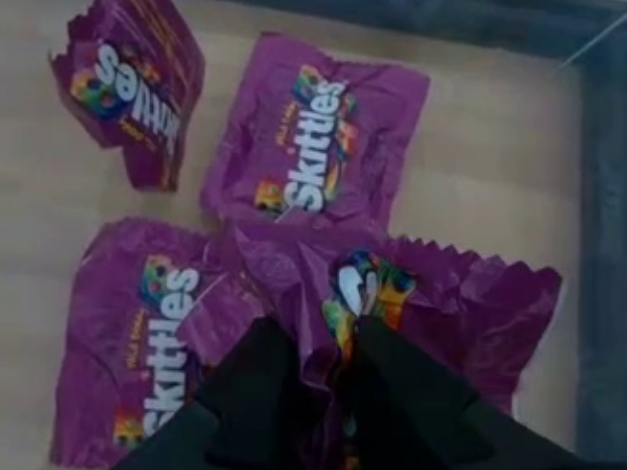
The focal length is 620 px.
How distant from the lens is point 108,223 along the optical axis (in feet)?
0.729

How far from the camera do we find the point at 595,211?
0.855ft

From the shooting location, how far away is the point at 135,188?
8.66 inches

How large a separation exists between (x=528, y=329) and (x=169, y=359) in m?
0.125

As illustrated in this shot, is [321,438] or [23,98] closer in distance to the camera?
[321,438]

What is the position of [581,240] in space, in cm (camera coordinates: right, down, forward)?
(10.4, 0.2, 25.7)

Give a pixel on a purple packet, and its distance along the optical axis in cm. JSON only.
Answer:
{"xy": [428, 296], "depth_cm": 11.2}

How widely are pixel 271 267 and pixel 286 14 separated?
0.189 m

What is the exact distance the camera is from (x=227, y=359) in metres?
0.085

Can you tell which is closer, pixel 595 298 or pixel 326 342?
pixel 326 342

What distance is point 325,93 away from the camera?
24.8cm

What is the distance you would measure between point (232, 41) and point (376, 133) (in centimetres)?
7.3

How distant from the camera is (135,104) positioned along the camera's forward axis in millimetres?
185

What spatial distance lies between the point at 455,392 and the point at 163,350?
0.145 m

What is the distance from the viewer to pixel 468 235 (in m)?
0.251

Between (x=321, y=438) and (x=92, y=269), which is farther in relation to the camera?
(x=92, y=269)

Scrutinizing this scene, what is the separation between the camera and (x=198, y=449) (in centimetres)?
6.1

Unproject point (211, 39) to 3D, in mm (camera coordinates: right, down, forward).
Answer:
(-43, -82, 258)
